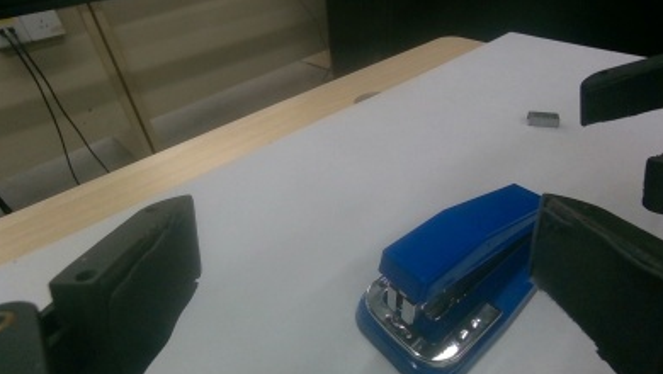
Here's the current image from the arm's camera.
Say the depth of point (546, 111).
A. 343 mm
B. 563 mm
A.
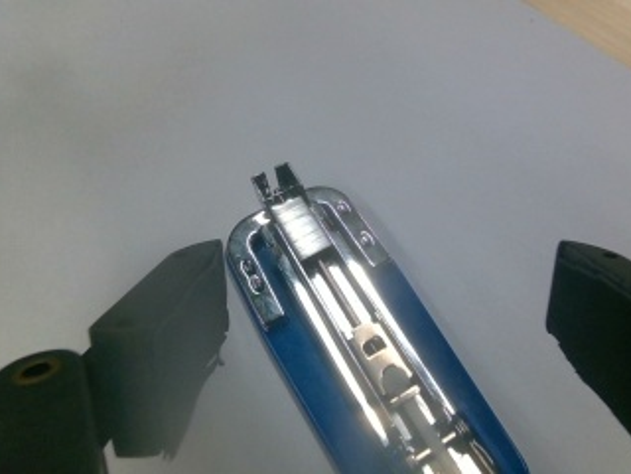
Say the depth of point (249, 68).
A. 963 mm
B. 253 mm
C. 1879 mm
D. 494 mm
B.
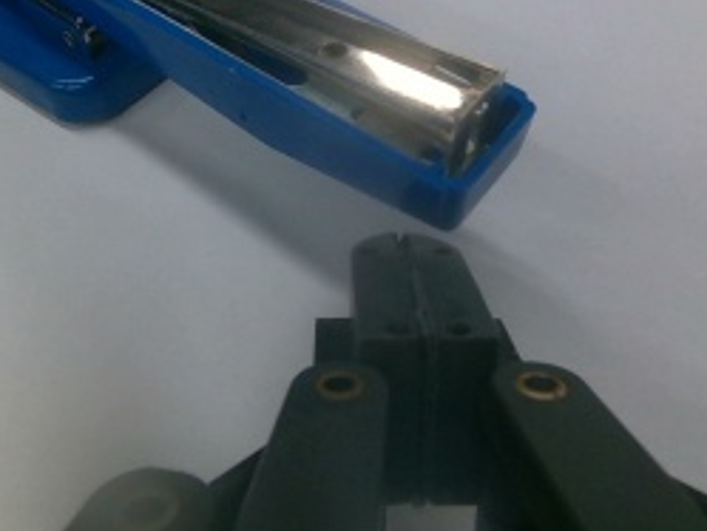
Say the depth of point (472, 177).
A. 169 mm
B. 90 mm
B.
